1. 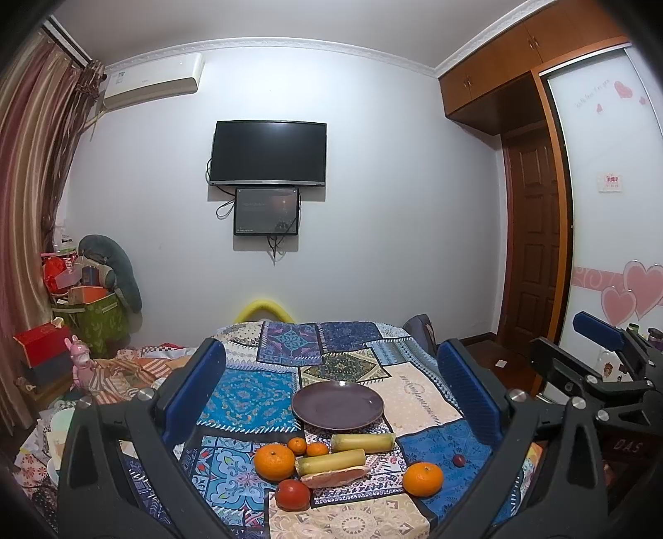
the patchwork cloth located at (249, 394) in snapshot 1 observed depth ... 1.7 ft
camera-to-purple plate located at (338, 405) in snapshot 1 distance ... 1.6 ft
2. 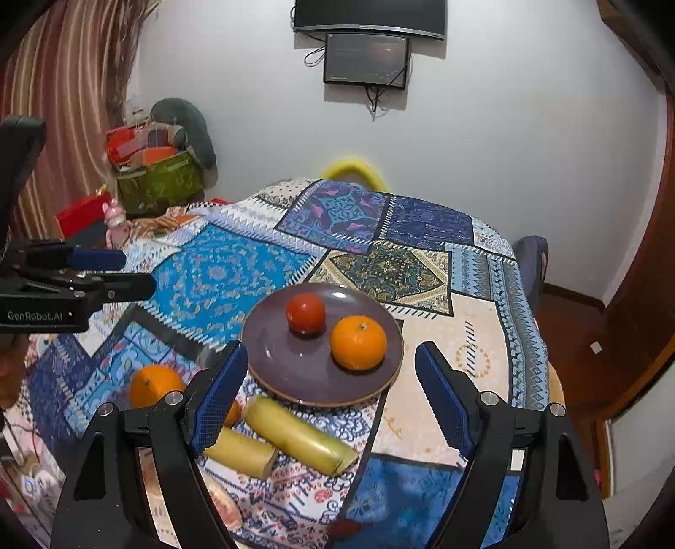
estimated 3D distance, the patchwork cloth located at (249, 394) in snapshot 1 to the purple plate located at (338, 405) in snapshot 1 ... 0.7 ft
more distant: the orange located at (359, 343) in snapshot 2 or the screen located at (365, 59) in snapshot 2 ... The screen
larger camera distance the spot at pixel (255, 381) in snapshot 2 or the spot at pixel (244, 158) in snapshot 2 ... The spot at pixel (244, 158) in snapshot 2
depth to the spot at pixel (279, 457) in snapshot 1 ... 1.0 ft
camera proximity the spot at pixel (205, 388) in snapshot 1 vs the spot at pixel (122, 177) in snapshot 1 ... The spot at pixel (205, 388) in snapshot 1
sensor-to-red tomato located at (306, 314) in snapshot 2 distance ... 1.0 ft
